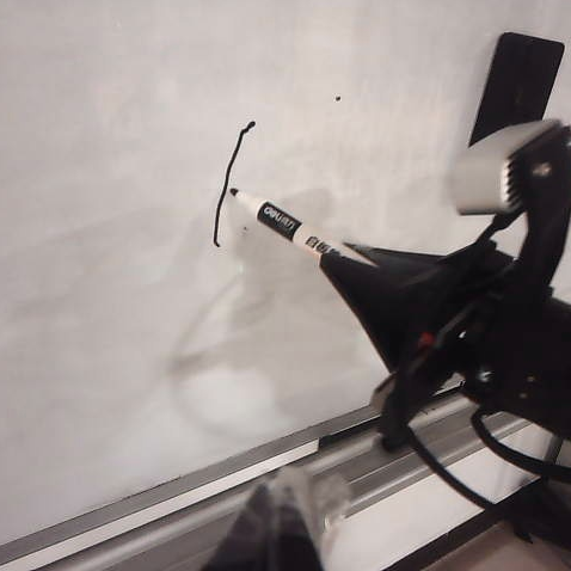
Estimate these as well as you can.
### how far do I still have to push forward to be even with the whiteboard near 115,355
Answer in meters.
0.217 m

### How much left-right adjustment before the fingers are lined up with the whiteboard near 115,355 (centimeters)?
left by 12.6 cm

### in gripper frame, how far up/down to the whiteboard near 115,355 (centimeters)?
down by 12.8 cm

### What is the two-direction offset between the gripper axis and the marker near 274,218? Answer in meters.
left by 0.022 m, down by 0.039 m

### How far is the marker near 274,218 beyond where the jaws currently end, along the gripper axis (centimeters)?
23.1 cm

